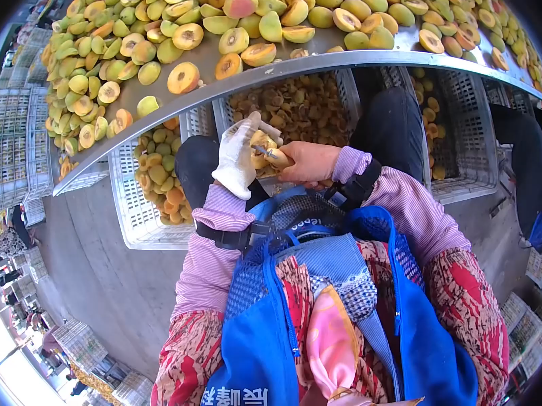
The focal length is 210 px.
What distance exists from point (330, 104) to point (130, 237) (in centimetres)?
80.2

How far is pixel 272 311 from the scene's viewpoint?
6.48 inches

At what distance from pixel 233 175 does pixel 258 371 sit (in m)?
0.25

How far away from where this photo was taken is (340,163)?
261 millimetres

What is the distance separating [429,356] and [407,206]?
0.19 meters

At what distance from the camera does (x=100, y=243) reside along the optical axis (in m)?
1.02

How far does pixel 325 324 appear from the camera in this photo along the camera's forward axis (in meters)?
0.15

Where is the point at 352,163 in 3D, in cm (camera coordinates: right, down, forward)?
(10.6, -5.2, 25.4)

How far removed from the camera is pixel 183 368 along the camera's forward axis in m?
0.14

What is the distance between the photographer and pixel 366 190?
259 millimetres

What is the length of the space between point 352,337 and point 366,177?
195mm

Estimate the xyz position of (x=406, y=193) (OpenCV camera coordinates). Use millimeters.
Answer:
(178, -14, 231)

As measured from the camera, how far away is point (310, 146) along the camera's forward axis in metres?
0.28

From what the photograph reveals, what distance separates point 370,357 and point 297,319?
0.08 metres

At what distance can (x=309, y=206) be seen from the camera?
0.36 meters

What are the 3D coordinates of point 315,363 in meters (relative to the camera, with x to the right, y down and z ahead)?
(0.034, 0.118, 0.117)

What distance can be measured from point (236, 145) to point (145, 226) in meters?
0.67

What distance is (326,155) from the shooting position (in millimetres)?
269
